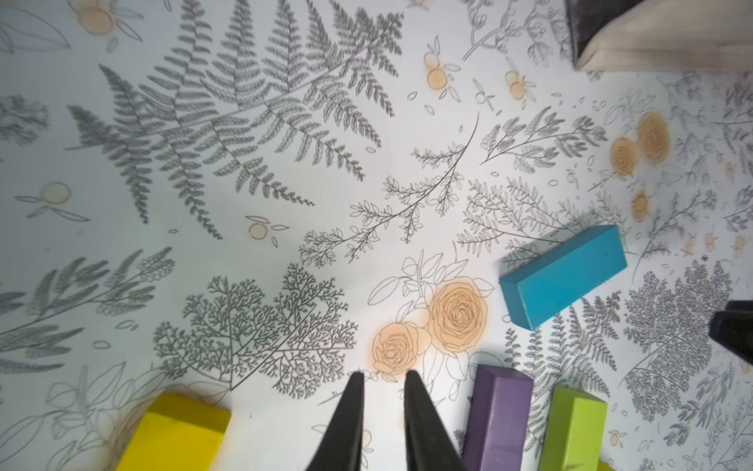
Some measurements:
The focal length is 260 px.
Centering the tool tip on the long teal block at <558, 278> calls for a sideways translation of 10.7 cm to the right.
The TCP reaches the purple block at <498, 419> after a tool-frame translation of 6.5 cm to the right, 6.3 cm down and 2.4 cm forward.
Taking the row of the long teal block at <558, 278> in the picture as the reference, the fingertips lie below it.
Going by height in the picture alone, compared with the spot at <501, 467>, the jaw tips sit higher.
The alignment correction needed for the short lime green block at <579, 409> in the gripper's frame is 12.2 cm to the right and 7.5 cm down.
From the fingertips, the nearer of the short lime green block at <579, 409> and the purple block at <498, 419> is the purple block.
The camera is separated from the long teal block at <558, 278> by 15.9 cm.
